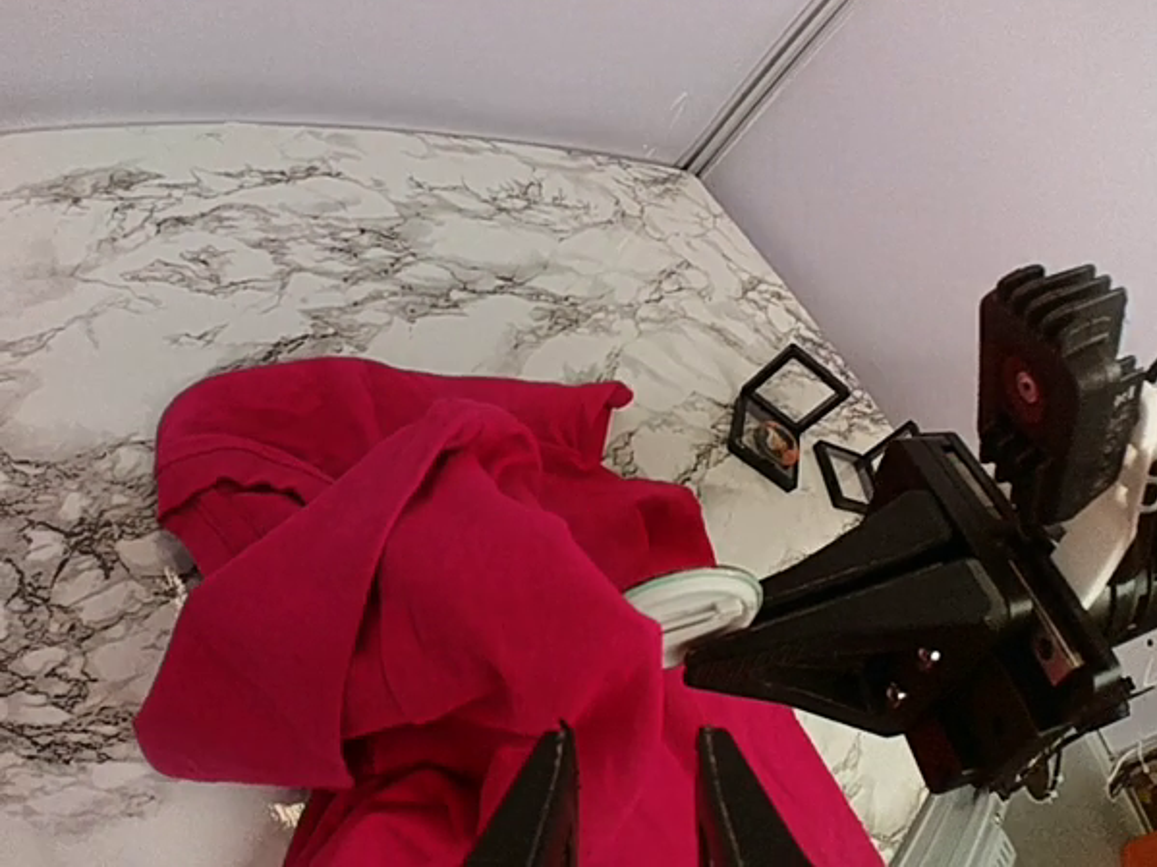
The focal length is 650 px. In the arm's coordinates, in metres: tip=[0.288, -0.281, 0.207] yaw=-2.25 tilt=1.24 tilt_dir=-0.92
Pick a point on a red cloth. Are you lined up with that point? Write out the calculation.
Red cloth: pixel (418, 547)
Where the gripper would land if lowered straight down: (379, 818)
Error right in the picture ~ -0.028 m (measured in the arm's xy plane; from this camera angle, the point appears right of the landing spot)
Error up in the picture ~ 0.054 m
Picture right, in the arm's axes = (cos(yaw), sin(yaw)) = (cos(-2.25), sin(-2.25)) = (-0.628, -0.778)
Picture up, in the arm's axes = (-sin(yaw), cos(yaw)) = (0.778, -0.628)
Move = error right * picture right + error up * picture up = -0.028 * (-0.628, -0.778) + 0.054 * (0.778, -0.628) = (0.060, -0.012) m
Goal = tip + move = (0.288, -0.281) + (0.060, -0.012) = (0.348, -0.293) m
Distance to move = sqrt(0.060**2 + (-0.012)**2) = 0.061 m
Lined up (within 0.02 m)? 0.061 >= 0.02, so no
